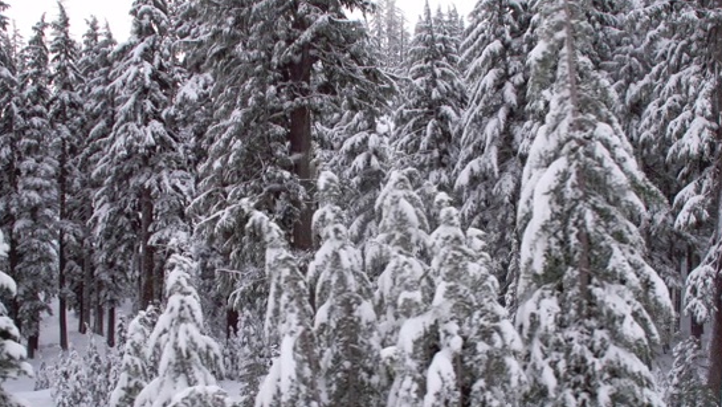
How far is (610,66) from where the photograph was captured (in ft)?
72.5

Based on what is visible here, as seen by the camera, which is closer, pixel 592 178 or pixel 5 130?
pixel 592 178

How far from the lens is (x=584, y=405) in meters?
7.11

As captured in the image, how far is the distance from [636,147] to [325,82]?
1389 centimetres

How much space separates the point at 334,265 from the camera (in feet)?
24.6

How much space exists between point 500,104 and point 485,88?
0.78 metres

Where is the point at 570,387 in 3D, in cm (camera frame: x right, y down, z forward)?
(239, 210, 720)

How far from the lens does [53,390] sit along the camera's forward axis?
25508mm

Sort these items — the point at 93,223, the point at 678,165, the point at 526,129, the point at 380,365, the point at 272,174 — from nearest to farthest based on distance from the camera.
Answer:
the point at 380,365 < the point at 272,174 < the point at 526,129 < the point at 678,165 < the point at 93,223

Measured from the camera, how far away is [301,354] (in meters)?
7.11

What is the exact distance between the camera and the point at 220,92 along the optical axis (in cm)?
1462

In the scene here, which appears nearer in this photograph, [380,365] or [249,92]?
[380,365]

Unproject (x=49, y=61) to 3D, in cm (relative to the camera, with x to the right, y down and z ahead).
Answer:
(-1749, -796, 3664)

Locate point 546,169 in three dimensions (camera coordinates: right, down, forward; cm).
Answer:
(224, -41, 766)

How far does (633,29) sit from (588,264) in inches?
564

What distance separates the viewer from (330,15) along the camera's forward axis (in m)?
13.0

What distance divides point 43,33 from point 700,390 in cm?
3557

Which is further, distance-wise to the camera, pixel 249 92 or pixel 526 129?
pixel 526 129

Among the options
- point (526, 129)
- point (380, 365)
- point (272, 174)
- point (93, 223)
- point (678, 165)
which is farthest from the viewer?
point (93, 223)

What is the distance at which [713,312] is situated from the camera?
15078 mm

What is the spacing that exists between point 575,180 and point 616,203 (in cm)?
72

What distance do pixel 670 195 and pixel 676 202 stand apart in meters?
11.9

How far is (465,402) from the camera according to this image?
691 centimetres
